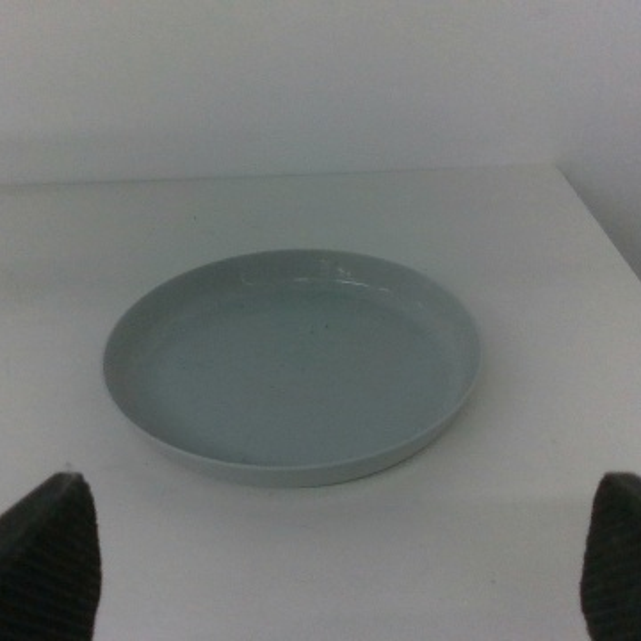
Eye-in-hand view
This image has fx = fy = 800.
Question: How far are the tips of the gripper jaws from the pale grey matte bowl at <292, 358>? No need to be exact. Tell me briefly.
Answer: About 292 mm from the pale grey matte bowl at <292, 358>.

